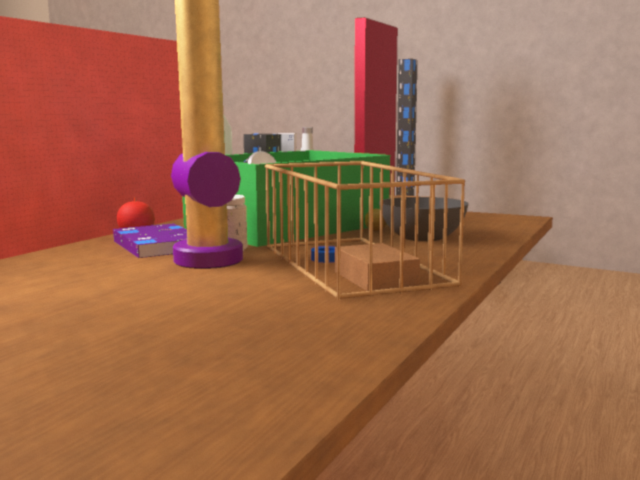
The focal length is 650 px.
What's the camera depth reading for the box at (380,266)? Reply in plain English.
Roughly 1.01 metres.
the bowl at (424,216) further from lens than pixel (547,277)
no
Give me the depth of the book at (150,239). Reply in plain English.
That's 1.30 metres.
